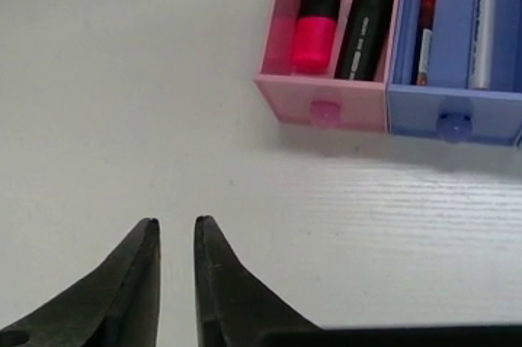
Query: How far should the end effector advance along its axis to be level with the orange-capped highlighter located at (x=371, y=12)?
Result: 23.2 centimeters
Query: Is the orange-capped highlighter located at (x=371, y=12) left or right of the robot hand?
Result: right
